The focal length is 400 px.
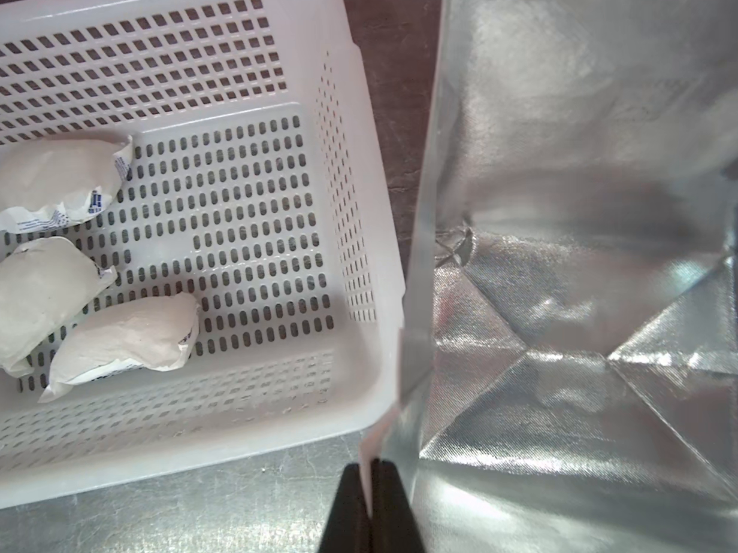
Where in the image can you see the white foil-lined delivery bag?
[607,154]

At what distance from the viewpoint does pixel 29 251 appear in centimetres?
28.9

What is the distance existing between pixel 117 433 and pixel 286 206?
0.19m

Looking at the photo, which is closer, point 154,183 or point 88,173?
point 88,173

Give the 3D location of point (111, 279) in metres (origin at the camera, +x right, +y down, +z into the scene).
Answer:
(-0.198, 0.002, 0.307)

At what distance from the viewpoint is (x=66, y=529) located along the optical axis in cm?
31.6

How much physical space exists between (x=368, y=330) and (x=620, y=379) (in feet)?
0.68

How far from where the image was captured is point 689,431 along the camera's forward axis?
1.024 feet

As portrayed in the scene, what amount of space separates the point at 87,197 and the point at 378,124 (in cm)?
22.9

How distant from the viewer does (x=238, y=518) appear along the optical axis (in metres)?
0.32

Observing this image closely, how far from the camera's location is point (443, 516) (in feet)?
1.03

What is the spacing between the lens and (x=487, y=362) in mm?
320

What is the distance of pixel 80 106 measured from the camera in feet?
0.97

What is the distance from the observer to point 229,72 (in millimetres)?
298

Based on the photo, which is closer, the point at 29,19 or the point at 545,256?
the point at 29,19

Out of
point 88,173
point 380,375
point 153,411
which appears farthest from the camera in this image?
point 88,173

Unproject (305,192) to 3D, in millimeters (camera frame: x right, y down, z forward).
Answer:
(-53, -66, 333)

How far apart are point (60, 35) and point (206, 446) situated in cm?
25.2
